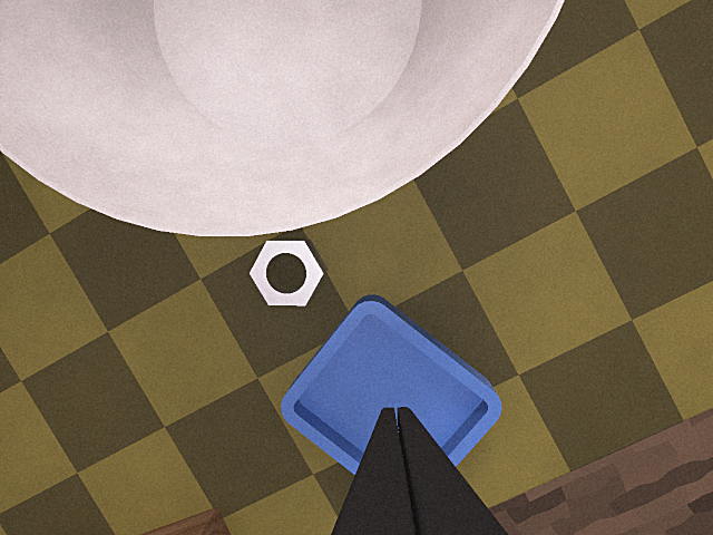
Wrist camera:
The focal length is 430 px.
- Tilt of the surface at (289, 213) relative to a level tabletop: 71 degrees
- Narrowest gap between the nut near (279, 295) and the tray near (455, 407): 1.6 cm
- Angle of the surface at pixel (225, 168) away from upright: 28 degrees
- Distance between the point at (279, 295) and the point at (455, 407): 8.6 cm
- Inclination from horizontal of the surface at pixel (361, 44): 0 degrees
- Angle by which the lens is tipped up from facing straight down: 8 degrees
